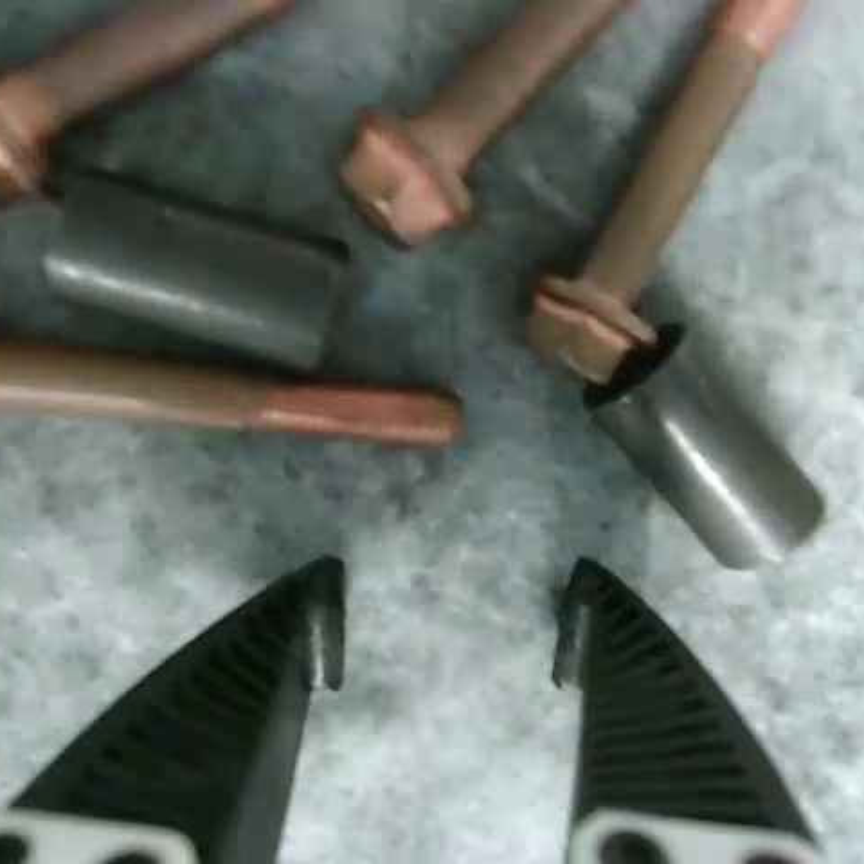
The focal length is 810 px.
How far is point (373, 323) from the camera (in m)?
0.119
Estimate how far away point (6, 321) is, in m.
0.114
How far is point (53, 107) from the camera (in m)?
0.101
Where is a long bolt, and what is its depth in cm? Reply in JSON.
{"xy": [150, 382], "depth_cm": 11.0}
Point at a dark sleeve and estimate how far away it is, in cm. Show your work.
Location: (197, 270)
Edges: (57, 226), (336, 311)
Apparent size = sqrt((336 - 57)^2 + (311 - 226)^2) = 292 px
Physical size ≈ 3.6 cm
Distance = focal length * physical size / apparent size = 810 * 3.6 / 292 = 10.0 cm
